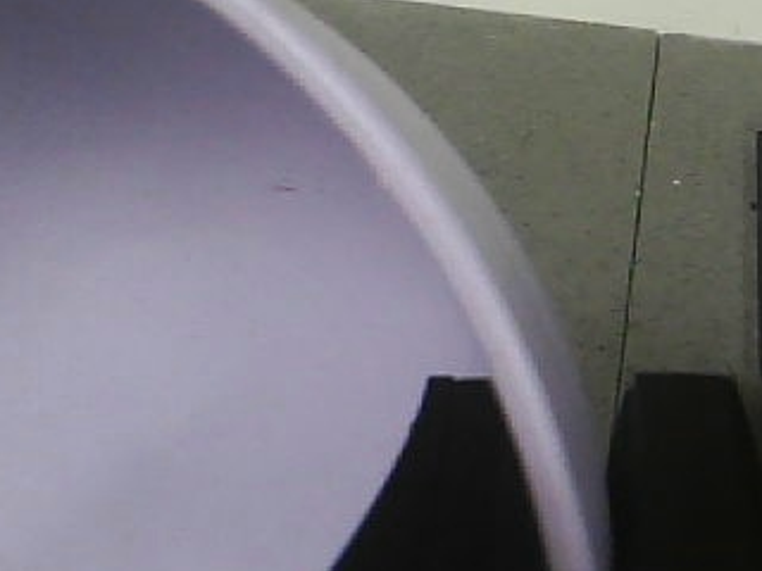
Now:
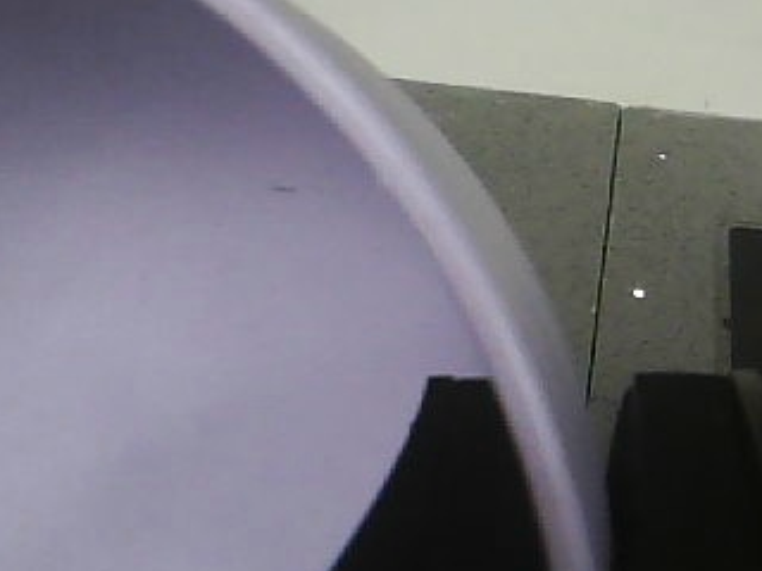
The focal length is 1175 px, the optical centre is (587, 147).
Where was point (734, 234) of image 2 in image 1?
[761, 136]
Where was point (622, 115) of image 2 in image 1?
[660, 40]
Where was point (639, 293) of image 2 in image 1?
[677, 181]
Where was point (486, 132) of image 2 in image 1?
[539, 51]
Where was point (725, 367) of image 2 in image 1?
[753, 239]
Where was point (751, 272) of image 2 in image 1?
out of view
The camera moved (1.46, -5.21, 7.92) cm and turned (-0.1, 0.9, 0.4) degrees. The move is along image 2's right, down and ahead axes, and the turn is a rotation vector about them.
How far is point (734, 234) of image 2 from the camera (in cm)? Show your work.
Match in image 1: (761, 136)
Lens distortion: small
With the camera's turn undone = (761, 136) rotated by (0.1, -0.9, -0.4) degrees = (742, 133)
Disparity in y = 133 − 234 = -101 px
Pixels from centre = 133 − 147 = -14 px
Depth = (focal length × move down − pixels from centre × move ahead) / disparity = (1175 × (-5.21) − (-14) × 7.92) / (-101) = (-6121.75 − (-110.88)) / (-101) = -6010.87 / (-101) = 59.5 cm
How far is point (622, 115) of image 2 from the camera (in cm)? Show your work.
Match in image 1: (660, 40)
Lens distortion: small
With the camera's turn undone = (660, 40) rotated by (0.1, -0.9, -0.4) degrees = (641, 38)
Disparity in y = 38 − 115 = -77 px
Pixels from centre = 38 − 147 = -109 px
Depth = (focal length × move down − pixels from centre × move ahead) / disparity = (1175 × (-5.21) − (-109) × 7.92) / (-77) = (-6121.75 − (-863.28)) / (-77) = -5258.47 / (-77) = 68.3 cm
